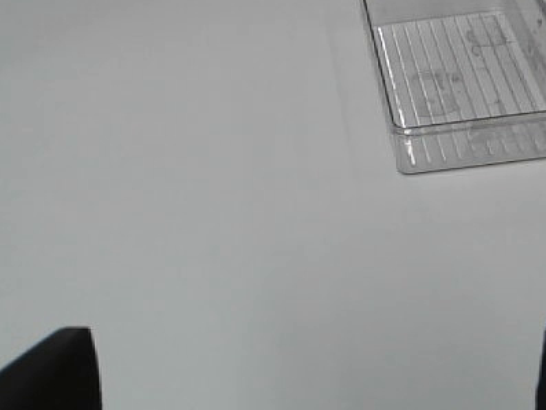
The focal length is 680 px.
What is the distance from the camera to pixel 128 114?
545 mm

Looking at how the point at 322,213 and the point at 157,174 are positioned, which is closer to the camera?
the point at 322,213

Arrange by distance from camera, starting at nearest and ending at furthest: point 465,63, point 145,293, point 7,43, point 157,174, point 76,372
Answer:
1. point 76,372
2. point 145,293
3. point 157,174
4. point 465,63
5. point 7,43

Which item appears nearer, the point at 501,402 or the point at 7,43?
the point at 501,402

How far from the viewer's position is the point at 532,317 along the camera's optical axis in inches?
15.33

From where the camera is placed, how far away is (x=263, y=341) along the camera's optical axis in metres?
0.40

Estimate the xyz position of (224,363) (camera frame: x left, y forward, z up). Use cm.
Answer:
(2.7, 39.6, -9.1)

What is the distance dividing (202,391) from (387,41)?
0.33 metres

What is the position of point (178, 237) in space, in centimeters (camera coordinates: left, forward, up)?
(6.3, 46.0, -2.2)

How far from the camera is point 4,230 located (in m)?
0.48

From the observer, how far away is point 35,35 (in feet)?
2.06

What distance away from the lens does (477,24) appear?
0.57 meters

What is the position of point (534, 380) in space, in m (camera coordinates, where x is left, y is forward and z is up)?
(-0.142, 0.365, -0.096)

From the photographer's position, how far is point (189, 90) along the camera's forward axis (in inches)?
21.88

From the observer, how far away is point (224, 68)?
1.865 feet

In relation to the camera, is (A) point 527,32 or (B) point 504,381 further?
(A) point 527,32

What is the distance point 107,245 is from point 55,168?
0.09 meters

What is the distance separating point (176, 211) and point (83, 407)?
36.4 cm

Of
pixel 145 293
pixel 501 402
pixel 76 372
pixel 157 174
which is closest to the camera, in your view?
pixel 76 372

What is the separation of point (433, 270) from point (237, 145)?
17.8 centimetres

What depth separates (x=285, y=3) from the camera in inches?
24.28

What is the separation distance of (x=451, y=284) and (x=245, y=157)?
17.8 centimetres
